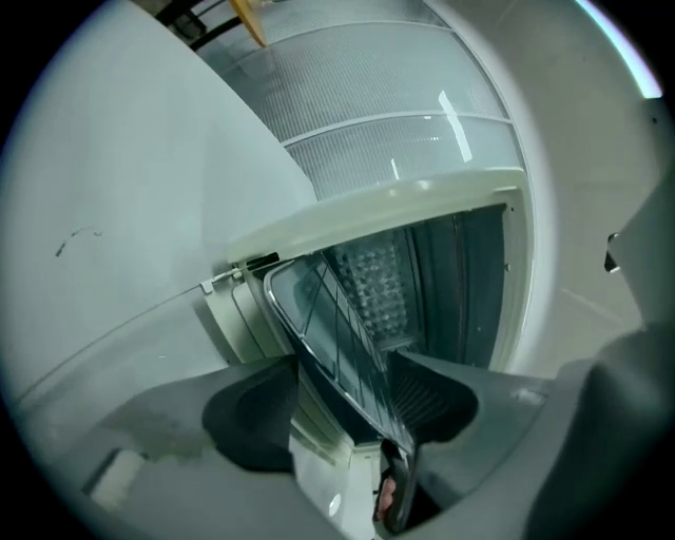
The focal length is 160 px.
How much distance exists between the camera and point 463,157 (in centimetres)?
70.4

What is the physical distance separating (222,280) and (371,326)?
1.172 feet

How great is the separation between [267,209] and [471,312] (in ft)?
1.062

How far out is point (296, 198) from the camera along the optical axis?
1.337 ft

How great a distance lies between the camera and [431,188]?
0.083 meters

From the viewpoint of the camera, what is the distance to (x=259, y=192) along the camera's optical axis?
211 mm

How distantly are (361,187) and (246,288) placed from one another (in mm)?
856

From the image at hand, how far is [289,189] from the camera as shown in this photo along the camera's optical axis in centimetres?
36.4

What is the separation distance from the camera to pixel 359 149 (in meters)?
0.739

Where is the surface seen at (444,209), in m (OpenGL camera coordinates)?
(0.069, 0.042, -0.092)

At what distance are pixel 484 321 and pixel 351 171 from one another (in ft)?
2.891

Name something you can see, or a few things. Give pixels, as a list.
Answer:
- rack (343, 332)

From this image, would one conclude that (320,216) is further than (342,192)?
No

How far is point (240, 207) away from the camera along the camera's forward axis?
0.158 m

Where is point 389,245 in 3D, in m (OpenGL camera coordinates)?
(0.103, 0.059, -0.328)

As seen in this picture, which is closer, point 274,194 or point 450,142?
point 274,194

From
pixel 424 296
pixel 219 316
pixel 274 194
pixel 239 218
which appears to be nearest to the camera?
pixel 219 316

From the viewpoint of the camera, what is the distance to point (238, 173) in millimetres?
162
